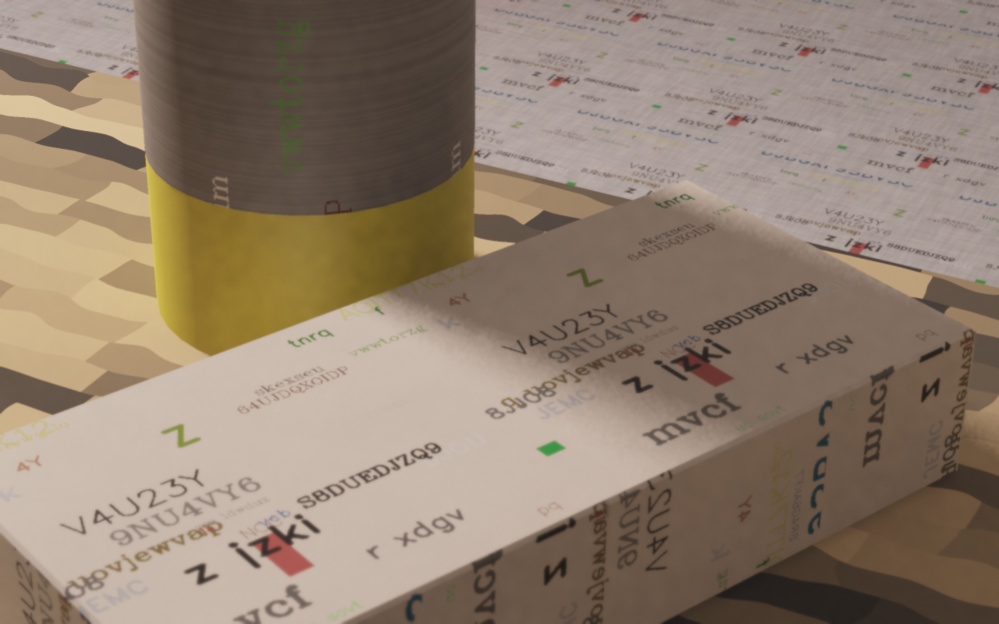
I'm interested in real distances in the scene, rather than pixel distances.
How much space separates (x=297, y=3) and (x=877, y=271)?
0.556ft

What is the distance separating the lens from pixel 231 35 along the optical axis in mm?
454

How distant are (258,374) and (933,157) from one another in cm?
173.8

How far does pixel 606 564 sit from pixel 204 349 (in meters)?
0.140

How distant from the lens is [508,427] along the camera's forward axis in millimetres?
409

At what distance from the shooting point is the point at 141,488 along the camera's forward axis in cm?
39.1

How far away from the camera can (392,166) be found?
18.63 inches

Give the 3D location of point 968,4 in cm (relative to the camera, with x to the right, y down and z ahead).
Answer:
(52.3, -34.3, 243.0)

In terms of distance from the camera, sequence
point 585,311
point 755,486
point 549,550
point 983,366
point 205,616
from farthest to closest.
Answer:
point 983,366 → point 585,311 → point 755,486 → point 549,550 → point 205,616

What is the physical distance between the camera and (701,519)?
0.409 meters

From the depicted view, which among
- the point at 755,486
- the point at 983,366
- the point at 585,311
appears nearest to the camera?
the point at 755,486

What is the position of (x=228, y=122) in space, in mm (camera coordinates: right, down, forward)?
(-58, -40, 464)

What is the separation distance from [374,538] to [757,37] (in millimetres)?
2013

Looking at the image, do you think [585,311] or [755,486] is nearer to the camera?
[755,486]

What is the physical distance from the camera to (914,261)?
1.910 metres

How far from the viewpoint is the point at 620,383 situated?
0.423 metres

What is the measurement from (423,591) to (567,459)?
4.6cm

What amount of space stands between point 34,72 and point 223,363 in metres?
0.236

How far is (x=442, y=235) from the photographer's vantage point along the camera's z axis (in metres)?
0.493

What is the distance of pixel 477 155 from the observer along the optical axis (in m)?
2.085

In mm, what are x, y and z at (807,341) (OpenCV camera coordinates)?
(62, 6, 438)
